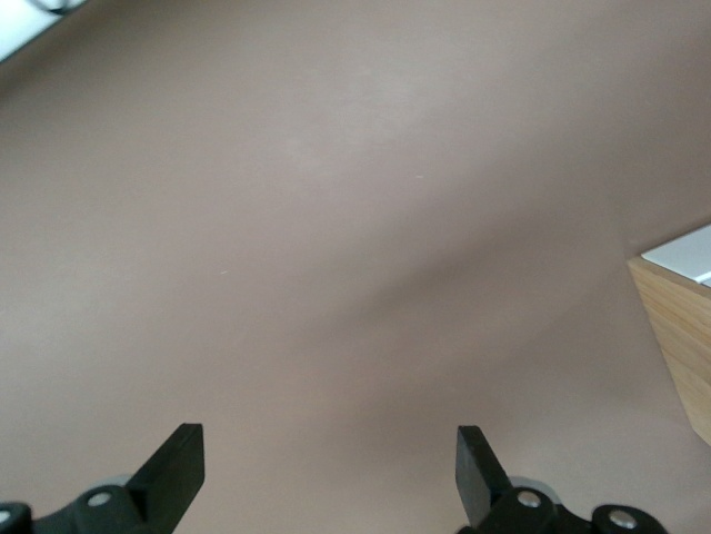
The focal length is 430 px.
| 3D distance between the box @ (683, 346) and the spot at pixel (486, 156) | 30 centimeters. |
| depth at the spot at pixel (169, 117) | 51 centimeters. |
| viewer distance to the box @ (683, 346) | 46 centimeters. |
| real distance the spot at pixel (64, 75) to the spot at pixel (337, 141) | 34 centimeters. |
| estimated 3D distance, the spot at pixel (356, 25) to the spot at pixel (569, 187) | 30 centimeters. |
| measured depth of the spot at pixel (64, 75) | 51 centimeters. |
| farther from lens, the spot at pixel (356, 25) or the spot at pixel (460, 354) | The spot at pixel (460, 354). |
